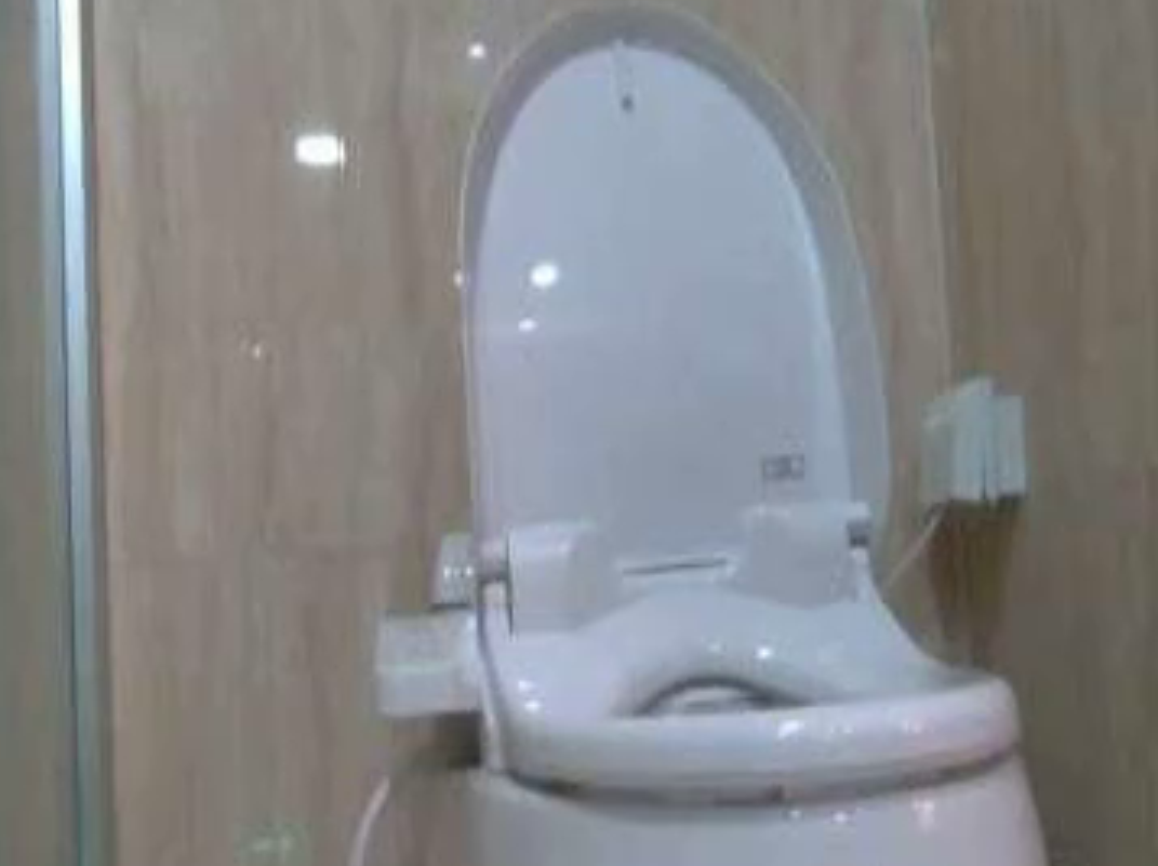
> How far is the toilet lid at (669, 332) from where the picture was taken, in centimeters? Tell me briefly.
The estimated depth of the toilet lid at (669, 332) from the camera is 103.0 centimeters.
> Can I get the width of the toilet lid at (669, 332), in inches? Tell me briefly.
The physical width of the toilet lid at (669, 332) comes out to 15.4 inches.
